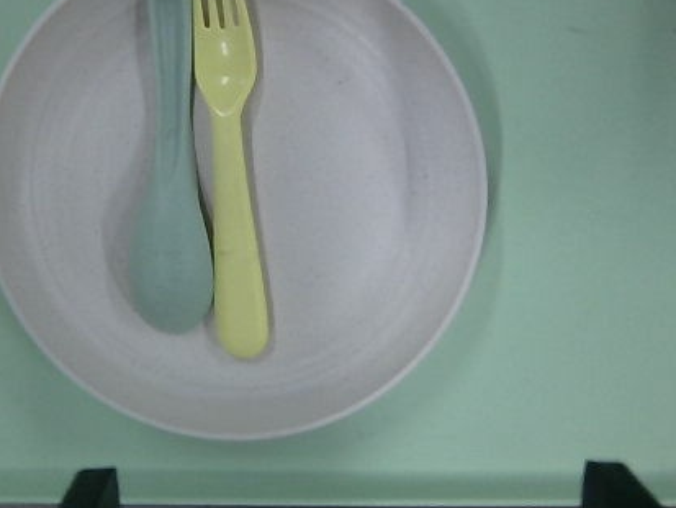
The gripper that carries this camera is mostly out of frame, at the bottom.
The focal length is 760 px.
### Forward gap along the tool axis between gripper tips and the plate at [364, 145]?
0.167 m

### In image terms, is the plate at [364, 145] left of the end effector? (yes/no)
no

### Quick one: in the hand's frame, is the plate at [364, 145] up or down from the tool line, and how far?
0.067 m up

